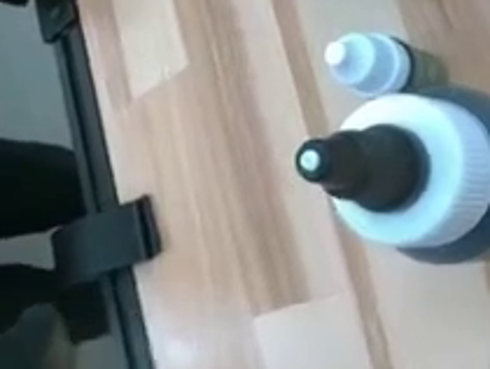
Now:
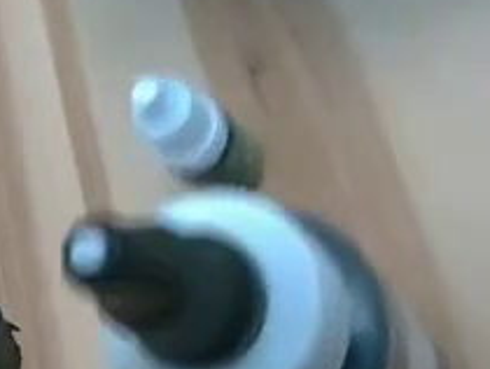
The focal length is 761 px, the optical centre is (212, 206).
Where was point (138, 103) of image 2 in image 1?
[331, 63]
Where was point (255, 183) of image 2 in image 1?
[438, 89]
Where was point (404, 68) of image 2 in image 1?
out of view
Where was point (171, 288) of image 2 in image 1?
moved
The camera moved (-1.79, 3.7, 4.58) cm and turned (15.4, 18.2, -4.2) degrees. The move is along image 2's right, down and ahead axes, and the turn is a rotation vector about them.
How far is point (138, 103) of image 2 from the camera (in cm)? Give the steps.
In image 1: (331, 63)
Lens distortion: small
With the camera's turn undone = (331, 63) rotated by (-15.4, -18.2, 4.2) degrees = (88, 271)
Parallax in y = 271 - 103 = 168 px
Pixels from centre = 271 - 206 = 65 px
Depth = (focal length * move down - pixels from centre * move ahead) / parallax = (761 * 3.7 - 65 * 4.58) / 168 = (2815.7 - 297.7) / 168 = 2518 / 168 = 15.0 cm
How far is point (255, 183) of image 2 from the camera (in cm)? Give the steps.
In image 1: (438, 89)
Lens distortion: small
With the camera's turn undone = (438, 89) rotated by (-15.4, -18.2, 4.2) degrees = (189, 304)
Parallax in y = 304 - 183 = 121 px
Pixels from centre = 304 - 206 = 98 px
Depth = (focal length * move down - pixels from centre * move ahead) / parallax = (761 * 3.7 - 98 * 4.58) / 121 = (2815.7 - 448.84) / 121 = 2366.86 / 121 = 19.6 cm
